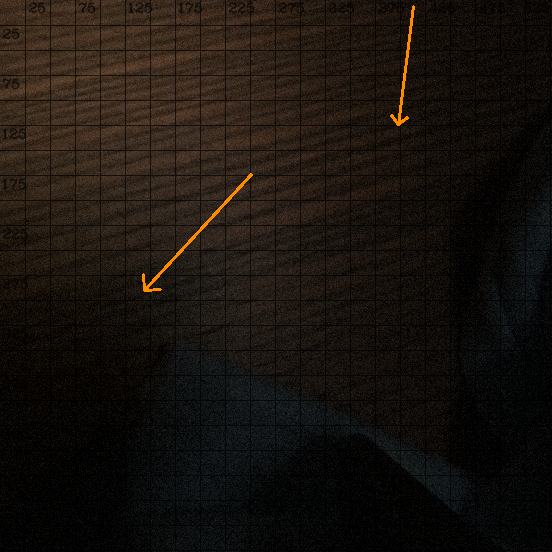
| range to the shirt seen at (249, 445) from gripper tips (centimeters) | 0.5 |
